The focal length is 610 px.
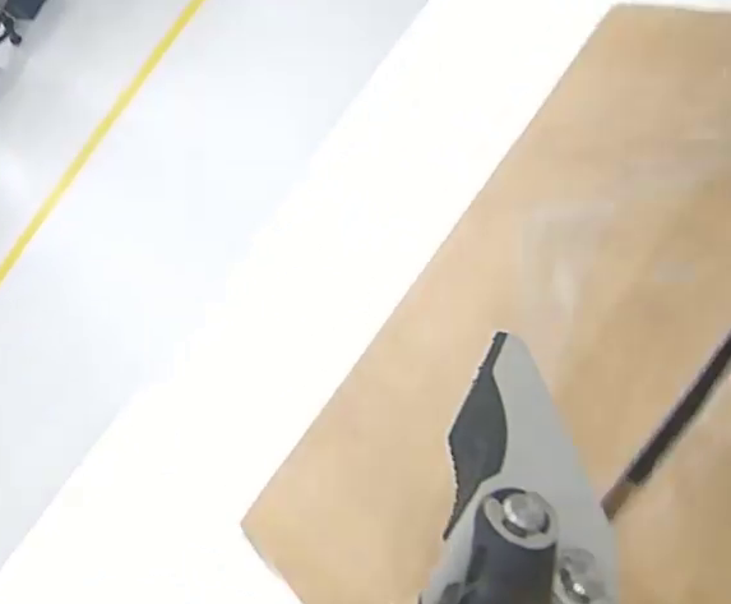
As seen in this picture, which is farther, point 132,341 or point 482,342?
point 132,341

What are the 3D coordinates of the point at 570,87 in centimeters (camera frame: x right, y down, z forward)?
(9.3, -10.0, 31.9)

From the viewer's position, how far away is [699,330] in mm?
251

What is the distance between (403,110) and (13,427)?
62.04 inches

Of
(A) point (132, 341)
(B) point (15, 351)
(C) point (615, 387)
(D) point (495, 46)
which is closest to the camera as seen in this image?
(C) point (615, 387)

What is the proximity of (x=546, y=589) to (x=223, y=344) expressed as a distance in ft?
1.687

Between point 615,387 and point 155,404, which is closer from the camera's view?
point 615,387

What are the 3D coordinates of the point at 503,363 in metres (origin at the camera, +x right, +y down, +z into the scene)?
(0.024, 0.011, 0.119)

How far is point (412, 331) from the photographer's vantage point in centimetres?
30.1

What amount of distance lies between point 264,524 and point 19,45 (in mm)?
3646

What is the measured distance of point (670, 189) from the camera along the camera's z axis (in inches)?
10.96

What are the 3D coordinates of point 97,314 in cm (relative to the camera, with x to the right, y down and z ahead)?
(-76.2, 3.7, 166.3)

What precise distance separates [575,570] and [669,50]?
27.6cm

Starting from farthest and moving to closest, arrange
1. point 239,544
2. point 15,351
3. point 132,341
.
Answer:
point 15,351 → point 132,341 → point 239,544

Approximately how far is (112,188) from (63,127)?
0.646 meters

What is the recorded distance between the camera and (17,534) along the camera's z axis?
142.7 cm

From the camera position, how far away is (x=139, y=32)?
231.4cm

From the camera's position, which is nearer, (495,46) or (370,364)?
(370,364)

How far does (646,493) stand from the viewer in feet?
0.771

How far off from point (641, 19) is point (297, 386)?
0.335 meters

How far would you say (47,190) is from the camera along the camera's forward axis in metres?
2.131

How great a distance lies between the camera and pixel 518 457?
0.336 feet

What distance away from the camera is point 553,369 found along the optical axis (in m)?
0.268
